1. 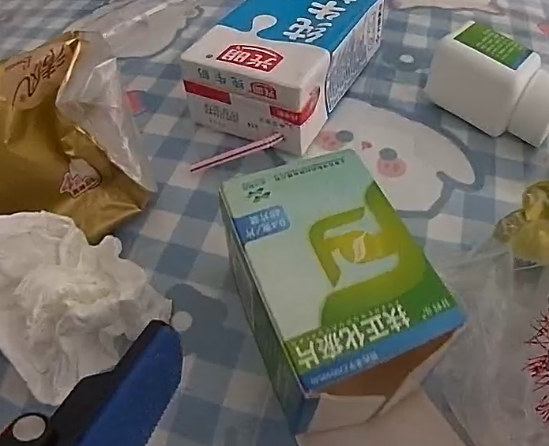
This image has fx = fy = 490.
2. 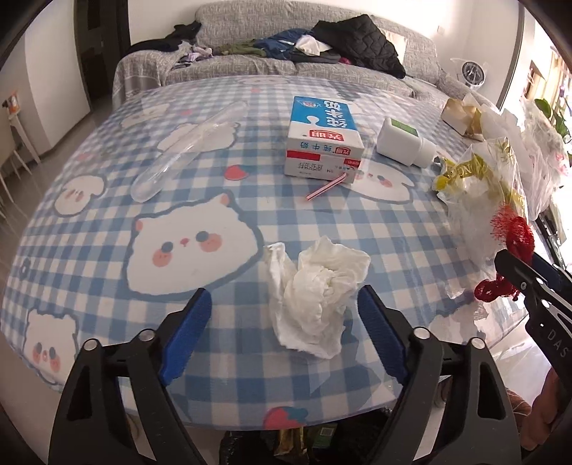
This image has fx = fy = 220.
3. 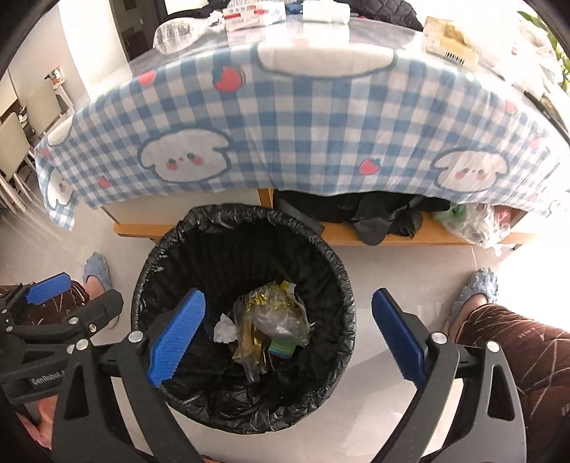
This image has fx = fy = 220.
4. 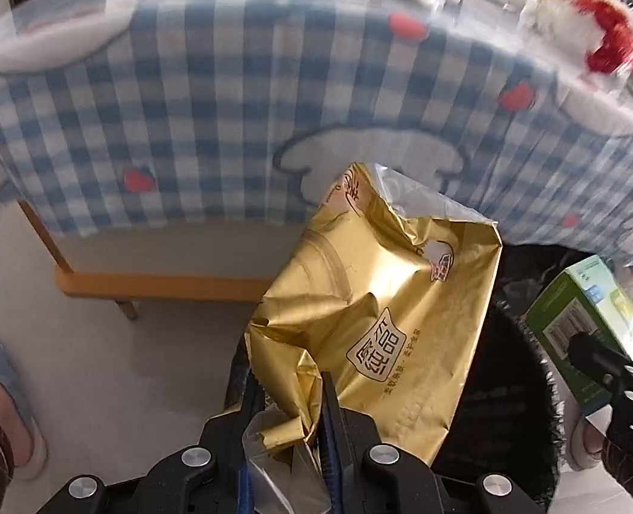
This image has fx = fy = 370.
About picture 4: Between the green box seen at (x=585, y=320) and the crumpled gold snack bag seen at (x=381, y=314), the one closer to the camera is the crumpled gold snack bag.
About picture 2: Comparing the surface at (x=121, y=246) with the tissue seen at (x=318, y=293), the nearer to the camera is the tissue seen at (x=318, y=293).
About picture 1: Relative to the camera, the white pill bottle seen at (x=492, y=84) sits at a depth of 21 centimetres.
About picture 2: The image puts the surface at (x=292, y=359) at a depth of 11 centimetres.
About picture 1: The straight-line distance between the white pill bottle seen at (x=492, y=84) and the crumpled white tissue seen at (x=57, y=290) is 20 centimetres.
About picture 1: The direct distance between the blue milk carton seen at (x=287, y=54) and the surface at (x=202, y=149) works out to 6 centimetres.
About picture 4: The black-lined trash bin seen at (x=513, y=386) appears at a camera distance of 30 centimetres.
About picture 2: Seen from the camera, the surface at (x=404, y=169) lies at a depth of 22 centimetres.
